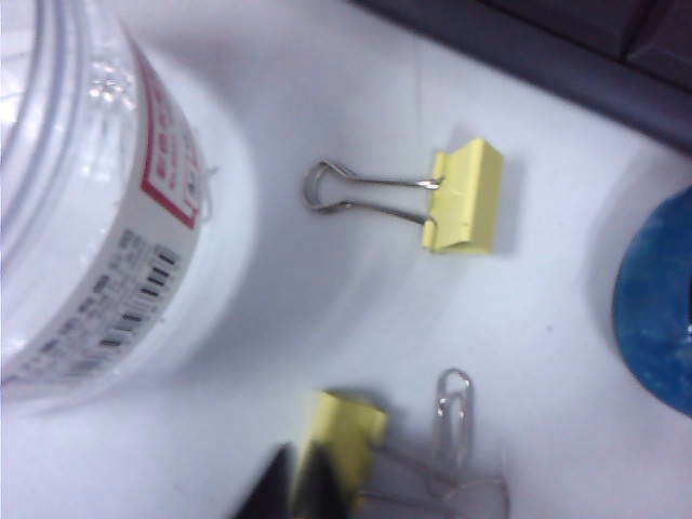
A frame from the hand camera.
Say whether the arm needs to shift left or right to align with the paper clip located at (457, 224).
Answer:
right
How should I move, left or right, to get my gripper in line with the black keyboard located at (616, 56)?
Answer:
right
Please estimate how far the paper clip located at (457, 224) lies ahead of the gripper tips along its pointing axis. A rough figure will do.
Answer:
about 4 centimetres
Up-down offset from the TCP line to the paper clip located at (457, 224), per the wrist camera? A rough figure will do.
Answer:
up by 3 centimetres
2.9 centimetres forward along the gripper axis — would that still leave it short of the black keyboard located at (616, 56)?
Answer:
yes
